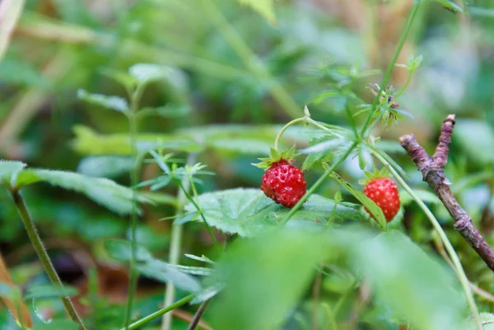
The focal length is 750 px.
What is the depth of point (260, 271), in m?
0.134
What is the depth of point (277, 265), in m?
0.133
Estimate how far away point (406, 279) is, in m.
0.133
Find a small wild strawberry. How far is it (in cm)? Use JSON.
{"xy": [282, 178], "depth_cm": 18.8}
